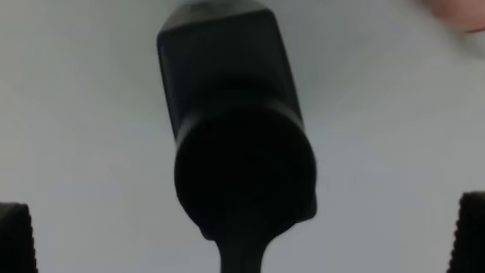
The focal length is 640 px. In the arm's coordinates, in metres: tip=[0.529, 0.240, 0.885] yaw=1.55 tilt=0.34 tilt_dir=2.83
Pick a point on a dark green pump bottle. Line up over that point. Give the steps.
Dark green pump bottle: at (236, 152)
Going straight down, the gripper lands at: (241, 200)
Gap right in the picture ≈ -0.001 m
Gap up in the picture ≈ 0.010 m
Picture right, in the arm's axes = (cos(yaw), sin(yaw)) = (cos(1.55), sin(1.55)) = (0.021, 1.000)
Picture up, in the arm's axes = (-sin(yaw), cos(yaw)) = (-1.000, 0.021)
Move = gap right × picture right + gap up × picture up = -0.001 × (0.021, 1.000) + 0.010 × (-1.000, 0.021) = (-0.010, -0.001) m
Target = tip + move = (0.529, 0.240) + (-0.010, -0.001) = (0.519, 0.239) m
Length of the move = √((-0.010)² + (-0.001)²) = 0.010 m
Lined up already (within 0.02 m)? 0.010 < 0.02, so yes
